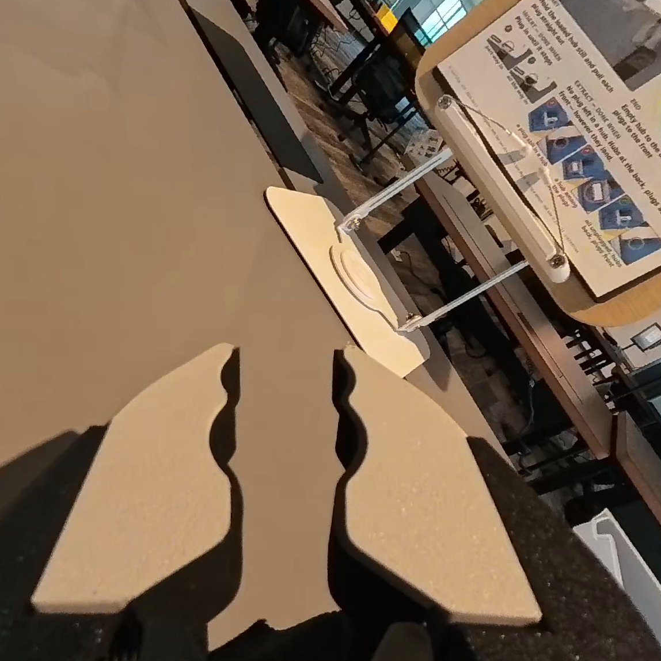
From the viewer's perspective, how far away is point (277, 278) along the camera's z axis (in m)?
0.388

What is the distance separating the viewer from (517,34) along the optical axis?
19.44 inches

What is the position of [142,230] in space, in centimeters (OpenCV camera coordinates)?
(-12.0, -6.1, 28.7)

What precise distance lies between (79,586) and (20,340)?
0.161 metres

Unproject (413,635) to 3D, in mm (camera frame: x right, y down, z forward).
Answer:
(10, 40, 57)

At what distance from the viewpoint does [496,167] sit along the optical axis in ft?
1.547

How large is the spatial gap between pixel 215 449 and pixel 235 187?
36.6cm

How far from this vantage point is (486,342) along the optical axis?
1821 mm

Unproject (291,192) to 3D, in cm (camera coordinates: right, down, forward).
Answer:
(-4.6, -14.1, 50.1)

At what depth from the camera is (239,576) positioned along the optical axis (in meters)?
0.075

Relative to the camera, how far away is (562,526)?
7.8 centimetres

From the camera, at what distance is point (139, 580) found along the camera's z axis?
0.196ft

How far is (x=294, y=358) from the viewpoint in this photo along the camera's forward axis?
33.7cm

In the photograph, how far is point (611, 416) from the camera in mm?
1980
